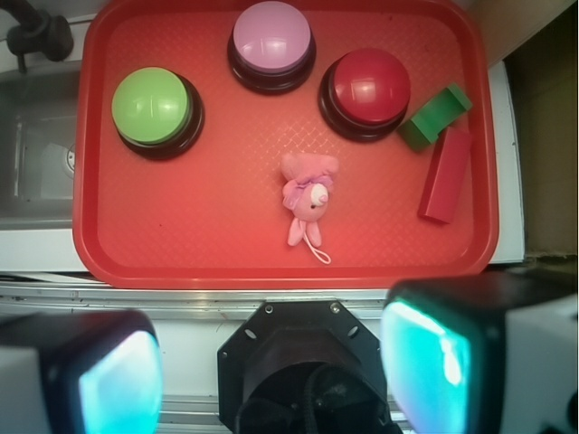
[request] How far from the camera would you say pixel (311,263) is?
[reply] ~291 mm
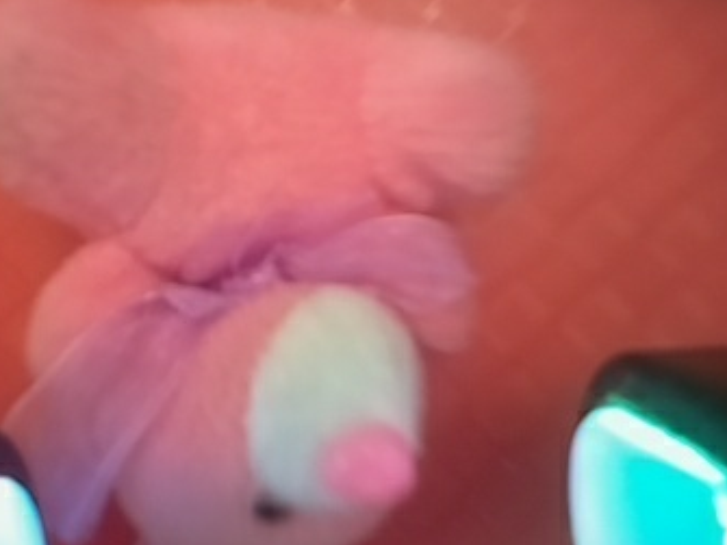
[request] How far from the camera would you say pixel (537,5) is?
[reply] ~98 mm
